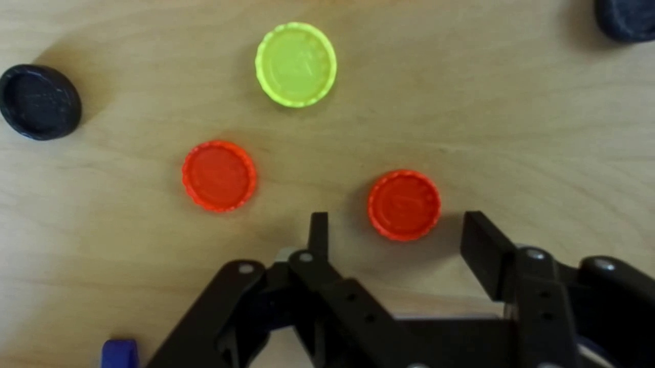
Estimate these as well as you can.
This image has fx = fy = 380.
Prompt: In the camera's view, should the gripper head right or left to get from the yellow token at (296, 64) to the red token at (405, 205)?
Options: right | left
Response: right

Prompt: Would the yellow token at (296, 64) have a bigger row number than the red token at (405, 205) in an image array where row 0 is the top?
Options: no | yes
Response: no

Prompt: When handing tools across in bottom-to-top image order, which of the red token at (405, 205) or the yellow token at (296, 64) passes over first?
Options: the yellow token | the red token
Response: the red token

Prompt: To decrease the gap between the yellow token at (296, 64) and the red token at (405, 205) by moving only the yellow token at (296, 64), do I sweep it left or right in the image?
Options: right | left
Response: right

